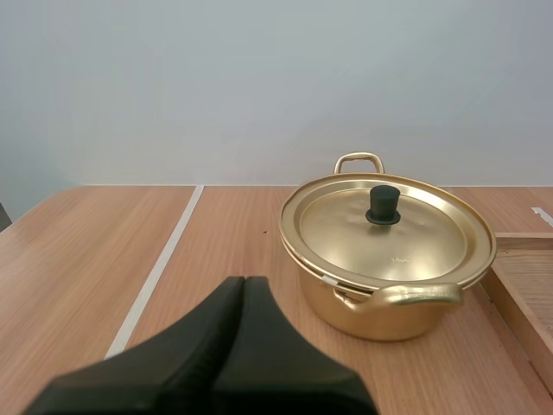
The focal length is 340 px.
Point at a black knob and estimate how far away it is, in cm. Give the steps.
Position in the image: (384, 196)
Edges: (383, 185), (383, 224)
Size in pixels = 224 - 185 = 39 px
Physical size ≈ 3.2 cm
Depth = focal length * physical size / size in pixels = 340 * 3.2 / 39 = 27.9 cm
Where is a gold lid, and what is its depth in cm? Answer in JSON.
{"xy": [441, 241], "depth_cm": 25.6}
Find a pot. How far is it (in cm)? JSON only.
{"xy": [386, 248], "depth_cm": 24.7}
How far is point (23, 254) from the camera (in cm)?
36.7
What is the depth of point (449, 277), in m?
0.222
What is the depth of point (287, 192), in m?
0.482
